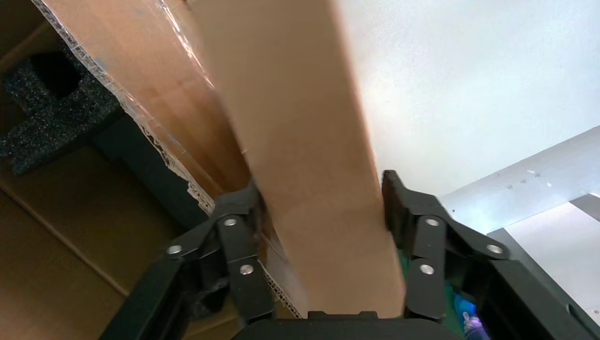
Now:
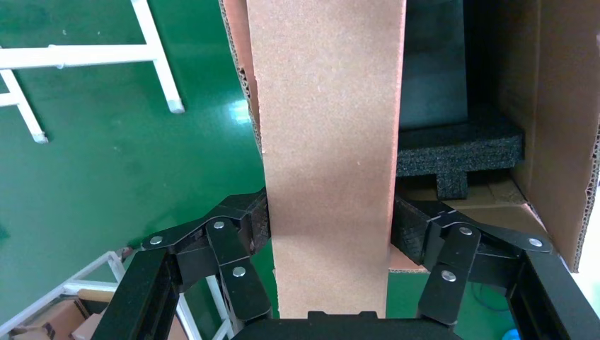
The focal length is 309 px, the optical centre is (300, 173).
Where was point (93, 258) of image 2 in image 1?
out of view
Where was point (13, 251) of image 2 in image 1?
out of view
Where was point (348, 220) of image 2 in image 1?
moved
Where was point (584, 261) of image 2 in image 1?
out of view
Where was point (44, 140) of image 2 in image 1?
out of view
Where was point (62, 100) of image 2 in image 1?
out of view
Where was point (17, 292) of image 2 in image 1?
out of view
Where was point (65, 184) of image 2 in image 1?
out of view
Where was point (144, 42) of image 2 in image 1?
out of view
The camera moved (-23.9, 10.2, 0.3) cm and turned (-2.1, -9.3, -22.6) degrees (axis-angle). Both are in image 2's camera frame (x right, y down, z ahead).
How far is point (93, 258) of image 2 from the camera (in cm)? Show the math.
Match in image 1: out of view, so can't triangulate
Depth ≈ 214.9 cm
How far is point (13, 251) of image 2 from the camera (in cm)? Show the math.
Match in image 1: out of view, so can't triangulate
Depth ≈ 245.5 cm
